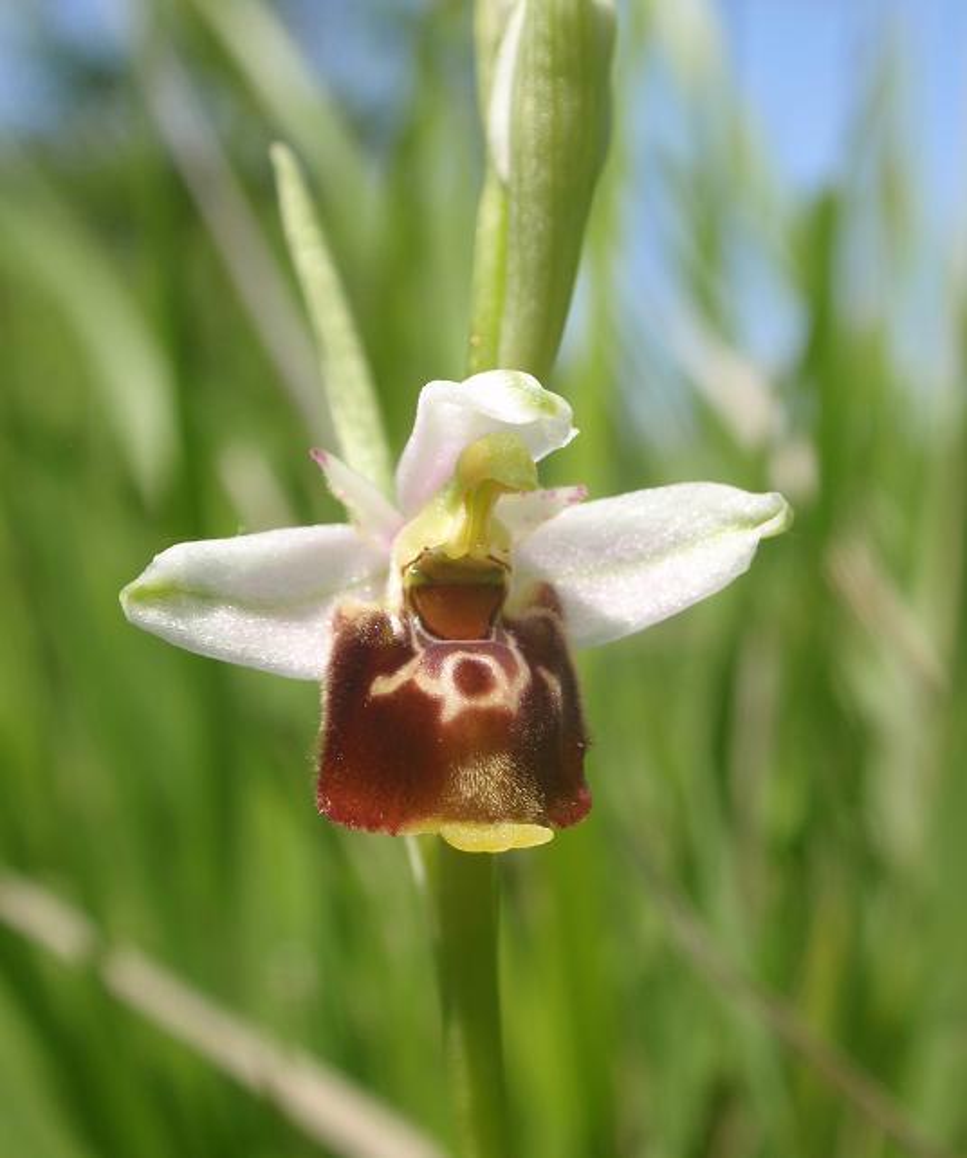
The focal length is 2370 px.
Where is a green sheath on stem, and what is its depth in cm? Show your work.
Position in the image: (331, 329)
Edge pixels: (280, 145), (385, 491)
Apparent span = √((385 − 280)² + (491 − 145)²) = 362 px
Real span ≈ 1.6 cm
Distance = focal length × real span ÷ apparent span = 2370 × 1.6 ÷ 362 = 10.5 cm
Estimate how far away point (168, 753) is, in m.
0.15
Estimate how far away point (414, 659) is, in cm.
10.6
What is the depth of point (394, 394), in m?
0.16
